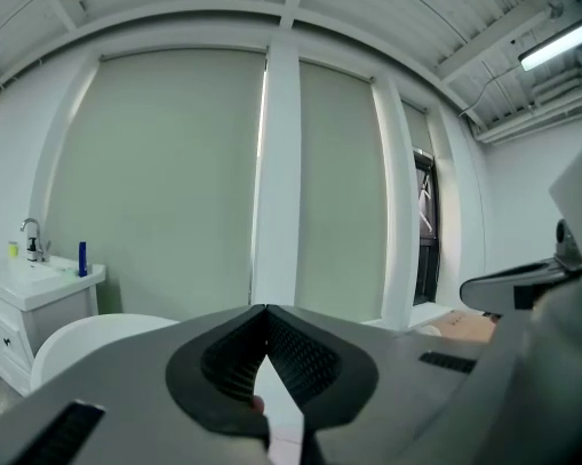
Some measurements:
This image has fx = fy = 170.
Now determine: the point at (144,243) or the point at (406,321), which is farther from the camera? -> point at (406,321)
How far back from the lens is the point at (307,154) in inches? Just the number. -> 43.4
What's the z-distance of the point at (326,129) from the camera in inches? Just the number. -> 45.5
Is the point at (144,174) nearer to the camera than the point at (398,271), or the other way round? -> point at (144,174)
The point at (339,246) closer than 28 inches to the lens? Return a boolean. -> false
